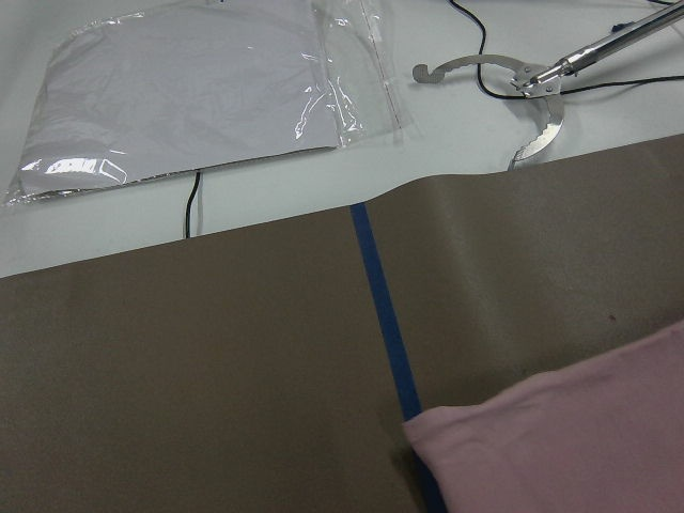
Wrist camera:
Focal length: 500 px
camera to the point at (x=329, y=40) distance pls
Answer: 60.0 cm.
Between the point at (x=422, y=196) and the point at (x=186, y=363), which is at greater depth?
Answer: The point at (x=422, y=196).
Please estimate how far the point at (x=201, y=294) lies from the point at (x=422, y=196).
Answer: 15.6 cm.
The point at (x=504, y=397) — depth?
Answer: 25.8 cm.
